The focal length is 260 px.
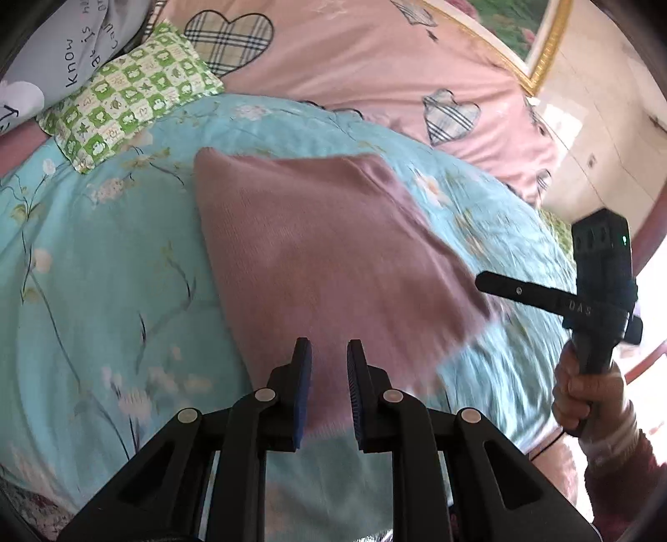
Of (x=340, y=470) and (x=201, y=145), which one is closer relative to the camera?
(x=340, y=470)

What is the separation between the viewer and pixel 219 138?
1.154 feet

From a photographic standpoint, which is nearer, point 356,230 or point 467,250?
point 356,230

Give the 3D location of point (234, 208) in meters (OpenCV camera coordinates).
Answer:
(-0.077, -0.060, 0.195)

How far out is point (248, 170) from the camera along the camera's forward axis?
24.3 centimetres

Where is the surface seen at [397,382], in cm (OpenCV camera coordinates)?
(4.7, 6.8, 16.3)

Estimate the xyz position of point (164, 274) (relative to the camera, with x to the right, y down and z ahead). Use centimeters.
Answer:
(-14.0, -0.6, 18.9)

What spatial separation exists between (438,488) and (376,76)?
0.66 metres

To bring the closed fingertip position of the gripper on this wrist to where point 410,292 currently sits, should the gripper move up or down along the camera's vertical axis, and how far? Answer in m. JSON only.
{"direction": "up", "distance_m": 0.026}

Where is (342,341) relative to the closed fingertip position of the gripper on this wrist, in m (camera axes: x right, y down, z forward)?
(0.008, 0.002, 0.028)

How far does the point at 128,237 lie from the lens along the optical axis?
0.20 m

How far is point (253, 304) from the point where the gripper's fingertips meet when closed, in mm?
58

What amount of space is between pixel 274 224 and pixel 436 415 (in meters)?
0.17

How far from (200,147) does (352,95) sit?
1.216 ft

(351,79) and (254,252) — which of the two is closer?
(254,252)

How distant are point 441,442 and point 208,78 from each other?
0.65 m

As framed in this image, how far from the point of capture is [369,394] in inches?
3.16

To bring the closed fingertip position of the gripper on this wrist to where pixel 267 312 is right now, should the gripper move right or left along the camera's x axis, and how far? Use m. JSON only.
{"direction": "left", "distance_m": 0.037}

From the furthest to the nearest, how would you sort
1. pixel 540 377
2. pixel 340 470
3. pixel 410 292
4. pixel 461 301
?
1. pixel 540 377
2. pixel 461 301
3. pixel 410 292
4. pixel 340 470

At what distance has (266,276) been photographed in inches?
6.57

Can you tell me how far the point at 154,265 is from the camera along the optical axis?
0.19m

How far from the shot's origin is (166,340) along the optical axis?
0.16 metres

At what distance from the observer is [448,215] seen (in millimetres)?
458

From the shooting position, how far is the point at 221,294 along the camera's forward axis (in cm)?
17.1

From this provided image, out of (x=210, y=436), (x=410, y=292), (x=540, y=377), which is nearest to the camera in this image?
(x=210, y=436)

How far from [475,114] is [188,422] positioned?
852mm

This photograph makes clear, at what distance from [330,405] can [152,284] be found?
0.17 m
